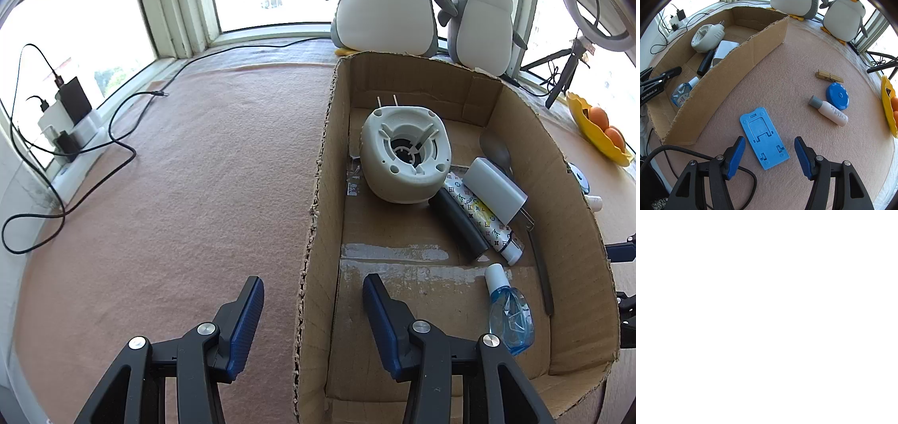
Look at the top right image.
Between the round blue disc at <837, 96> and the flat blue plastic phone stand at <764, 137>, how far is it? A rough figure will do.
Answer: 5 inches.
Guess how far the flat blue plastic phone stand at <764, 137> is from the lens. A rough figure will do.
Answer: 5 inches.
Need depth of the round blue disc at <837, 96> from the camera. A rough figure will do.
Answer: 5 inches.
How far off is the wooden clothespin at <829, 77> from whoever took this picture? A rough figure will do.
Answer: 6 inches.
